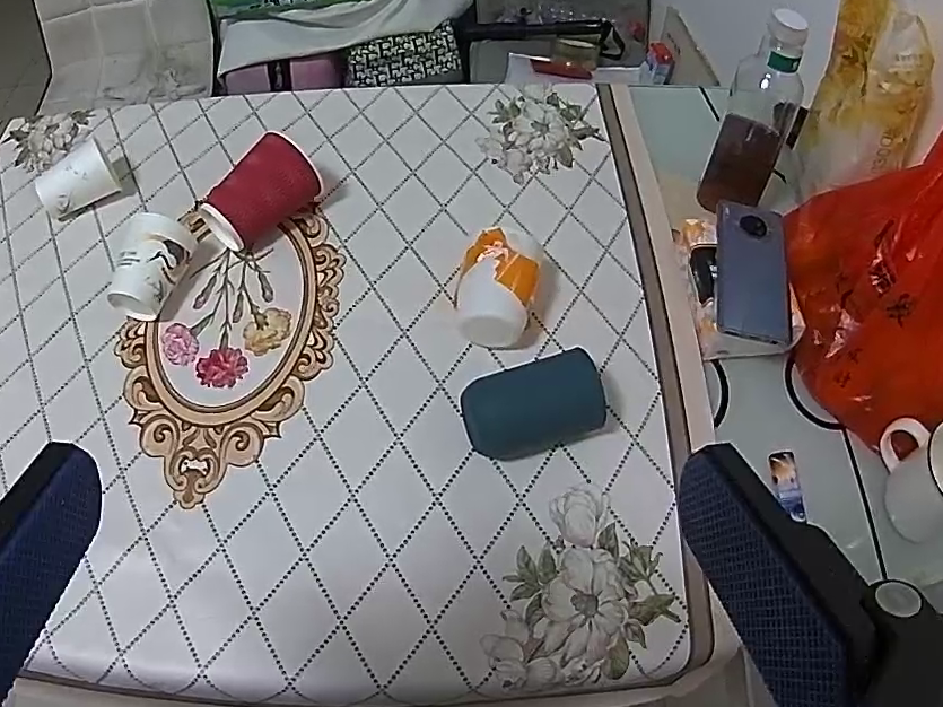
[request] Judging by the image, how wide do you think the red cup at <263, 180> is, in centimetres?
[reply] 11.7 centimetres, roughly.
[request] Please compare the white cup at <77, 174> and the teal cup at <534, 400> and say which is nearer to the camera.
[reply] The teal cup is nearer the lens.
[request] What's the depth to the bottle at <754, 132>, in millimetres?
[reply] Depth: 687 millimetres.
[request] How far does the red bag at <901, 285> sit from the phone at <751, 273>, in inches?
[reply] About 6.4 inches apart.
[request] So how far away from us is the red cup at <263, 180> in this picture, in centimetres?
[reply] I'd say 72.5 centimetres.
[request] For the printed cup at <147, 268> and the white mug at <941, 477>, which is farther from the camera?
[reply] My answer is the printed cup.
